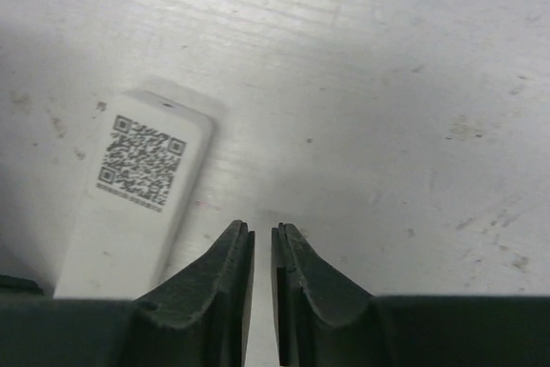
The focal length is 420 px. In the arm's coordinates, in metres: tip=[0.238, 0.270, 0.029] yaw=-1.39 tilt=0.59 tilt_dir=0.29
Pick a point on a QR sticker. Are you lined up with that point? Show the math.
QR sticker: at (145, 152)
Spot straight below the gripper: (265, 208)
Error right in the image ≈ -0.041 m
Error up in the image ≈ 0.027 m
Image right, in the arm's axes = (cos(yaw), sin(yaw)) = (cos(-1.39), sin(-1.39)) = (0.180, -0.984)
Image up, in the arm's axes = (-sin(yaw), cos(yaw)) = (0.984, 0.180)
Move = error right × image right + error up × image up = -0.041 × (0.180, -0.984) + 0.027 × (0.984, 0.180) = (0.019, 0.045) m
Target = tip + move = (0.238, 0.270) + (0.019, 0.045) = (0.257, 0.315) m
Length of the move = √(0.019² + 0.045²) = 0.049 m
Lined up (within 0.02 m)? 0.049 ≥ 0.02, so no
